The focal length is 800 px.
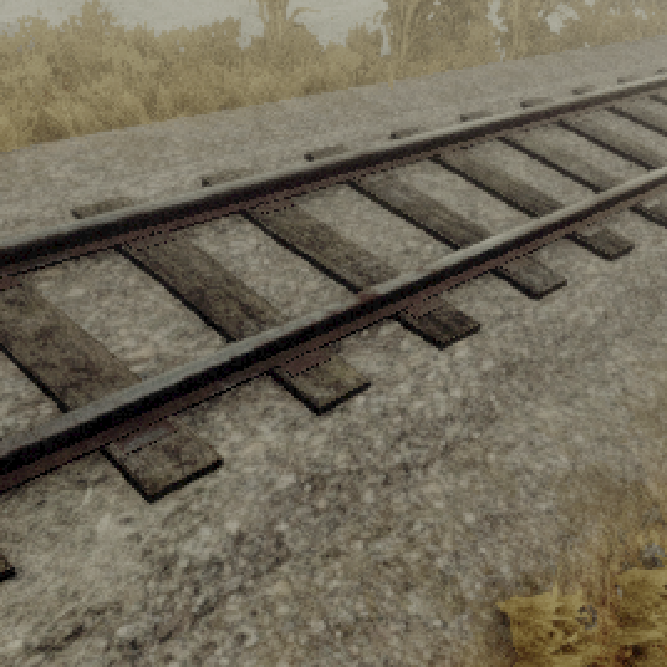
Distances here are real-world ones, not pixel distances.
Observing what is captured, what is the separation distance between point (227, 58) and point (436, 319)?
5.78 meters

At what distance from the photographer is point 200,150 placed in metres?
7.22

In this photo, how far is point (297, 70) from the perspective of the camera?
947 cm

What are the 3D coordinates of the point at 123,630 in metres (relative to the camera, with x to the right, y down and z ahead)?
(-0.83, 1.23, 3.43)

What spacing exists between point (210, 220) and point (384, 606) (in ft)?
10.5

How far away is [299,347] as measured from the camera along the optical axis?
475 centimetres

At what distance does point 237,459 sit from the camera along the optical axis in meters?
4.12

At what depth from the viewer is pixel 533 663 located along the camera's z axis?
11.4ft

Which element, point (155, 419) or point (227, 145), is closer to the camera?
point (155, 419)

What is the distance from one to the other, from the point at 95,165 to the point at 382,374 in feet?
10.9

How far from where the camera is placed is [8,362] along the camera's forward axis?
181 inches

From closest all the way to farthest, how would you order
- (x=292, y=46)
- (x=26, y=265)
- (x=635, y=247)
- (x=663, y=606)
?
(x=663, y=606) → (x=26, y=265) → (x=635, y=247) → (x=292, y=46)

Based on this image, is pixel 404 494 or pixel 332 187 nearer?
pixel 404 494

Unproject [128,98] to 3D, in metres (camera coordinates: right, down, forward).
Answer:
(-1.76, -2.09, 7.82)

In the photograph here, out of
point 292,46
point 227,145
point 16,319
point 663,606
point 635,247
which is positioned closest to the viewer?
point 663,606

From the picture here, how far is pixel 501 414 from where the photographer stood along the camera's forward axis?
4723mm

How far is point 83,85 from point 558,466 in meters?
6.28

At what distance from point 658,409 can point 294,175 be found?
319 cm

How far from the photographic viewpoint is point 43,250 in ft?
17.3

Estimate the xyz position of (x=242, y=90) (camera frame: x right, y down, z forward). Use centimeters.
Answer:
(-88, -255, 899)

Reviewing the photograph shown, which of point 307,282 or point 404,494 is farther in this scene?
point 307,282

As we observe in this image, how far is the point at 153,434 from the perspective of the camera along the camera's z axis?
414cm

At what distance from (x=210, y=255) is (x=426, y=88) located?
458cm
